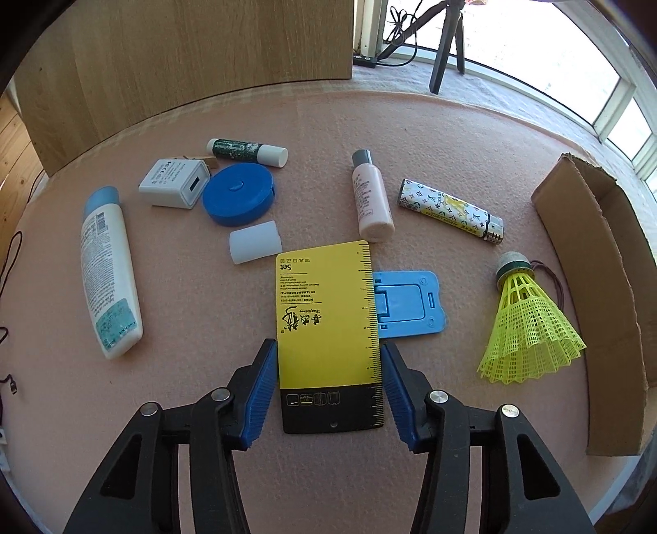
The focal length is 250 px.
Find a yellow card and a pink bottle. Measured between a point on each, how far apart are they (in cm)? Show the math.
Yellow card: at (329, 312), depth: about 12.1 cm
Pink bottle: at (370, 197), depth: about 14.0 cm
Gap across the image: about 6.8 cm
Depth gap = 14.0 - 12.1 = 1.9 cm
Total distance = sqrt(gap across the image^2 + depth gap^2) = sqrt(6.8^2 + 1.9^2) = 7.1 cm
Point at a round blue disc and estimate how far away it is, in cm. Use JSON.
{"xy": [239, 199], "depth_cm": 14.6}
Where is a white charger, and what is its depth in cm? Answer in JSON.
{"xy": [175, 183], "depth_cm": 14.1}
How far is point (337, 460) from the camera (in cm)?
10.3
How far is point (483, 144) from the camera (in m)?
0.205
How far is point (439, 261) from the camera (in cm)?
14.7
